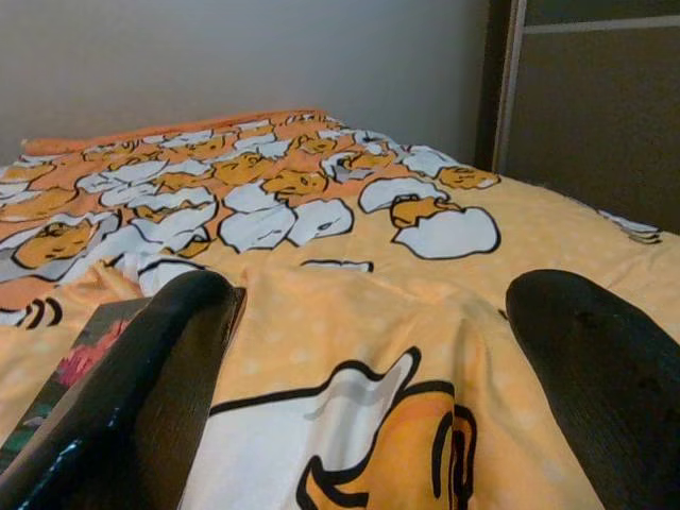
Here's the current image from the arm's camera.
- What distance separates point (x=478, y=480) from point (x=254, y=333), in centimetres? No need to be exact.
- Approx. 17 cm
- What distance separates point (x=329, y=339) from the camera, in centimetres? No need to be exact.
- Approx. 28 cm
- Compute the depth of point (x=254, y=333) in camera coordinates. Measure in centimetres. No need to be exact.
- Approx. 30 cm
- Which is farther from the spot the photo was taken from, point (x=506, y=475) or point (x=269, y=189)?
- Point (x=269, y=189)
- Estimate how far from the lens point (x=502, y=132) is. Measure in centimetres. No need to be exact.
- Approx. 138 cm
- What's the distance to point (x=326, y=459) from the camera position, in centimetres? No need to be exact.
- Approx. 21 cm
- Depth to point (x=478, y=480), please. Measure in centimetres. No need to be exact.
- Approx. 20 cm
